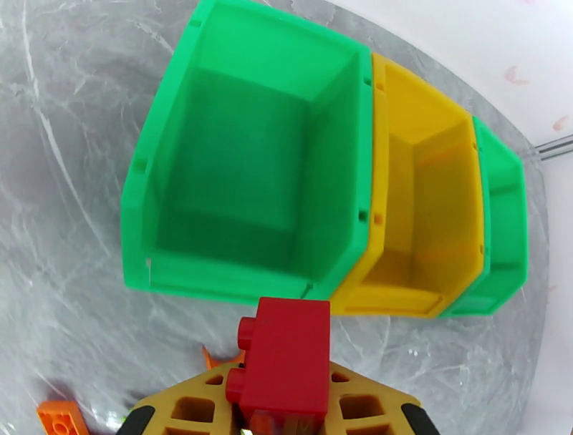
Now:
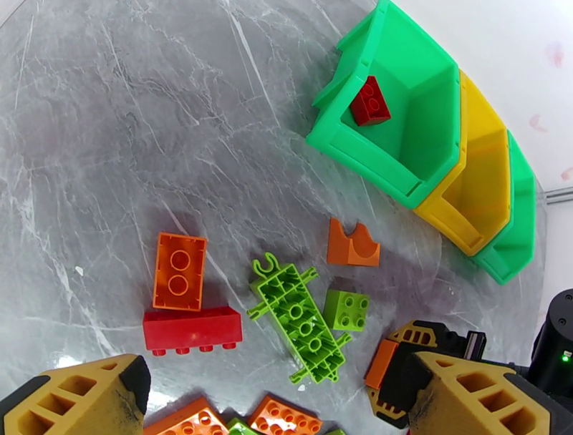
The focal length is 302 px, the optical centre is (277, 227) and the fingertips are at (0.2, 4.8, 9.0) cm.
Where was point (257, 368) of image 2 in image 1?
out of view
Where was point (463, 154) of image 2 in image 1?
[375, 229]
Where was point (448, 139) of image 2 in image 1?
[348, 206]
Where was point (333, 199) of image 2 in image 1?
[201, 325]
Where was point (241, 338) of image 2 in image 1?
out of view
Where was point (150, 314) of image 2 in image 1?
out of view
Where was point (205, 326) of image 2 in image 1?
out of view
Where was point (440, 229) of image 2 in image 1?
[372, 311]
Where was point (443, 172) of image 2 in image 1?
[346, 266]
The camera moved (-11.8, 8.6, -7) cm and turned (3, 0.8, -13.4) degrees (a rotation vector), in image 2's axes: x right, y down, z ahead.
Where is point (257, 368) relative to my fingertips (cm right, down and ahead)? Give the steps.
In image 1: out of view, so can't triangulate
Depth by eye ≈ 21.9 cm
Right of the camera ≈ -1.6 cm
Down from the camera ≈ 11.2 cm
Offset = (right, down, depth) - fingertips = (-1.6, 11.2, 21.9) - (0.2, 4.8, 9.0) = (-1.8, 6.4, 12.9) cm
Between the fingers? no
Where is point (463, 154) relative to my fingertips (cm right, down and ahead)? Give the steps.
In image 1: (375, 229)
Lens distortion: too large to triangulate
Depth by eye ≈ 22.4 cm
Right of the camera ≈ 16.6 cm
Down from the camera ≈ -6.5 cm
Offset = (right, down, depth) - fingertips = (16.6, -6.5, 22.4) - (0.2, 4.8, 9.0) = (16.4, -11.3, 13.4) cm
Between the fingers? no
